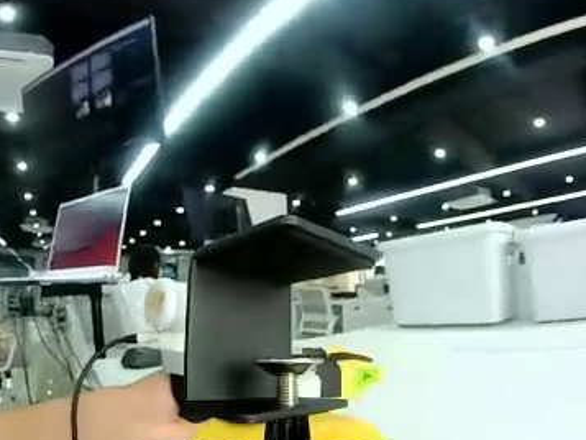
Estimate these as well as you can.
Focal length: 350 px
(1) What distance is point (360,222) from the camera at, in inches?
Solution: I'd estimate 225.1in.
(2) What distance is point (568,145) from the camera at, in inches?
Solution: I'd estimate 154.0in.
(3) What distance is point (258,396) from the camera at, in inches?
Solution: I'd estimate 4.4in.
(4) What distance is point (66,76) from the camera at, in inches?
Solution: I'd estimate 32.8in.
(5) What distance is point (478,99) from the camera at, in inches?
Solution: I'd estimate 135.3in.
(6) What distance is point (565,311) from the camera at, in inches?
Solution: I'd estimate 25.1in.
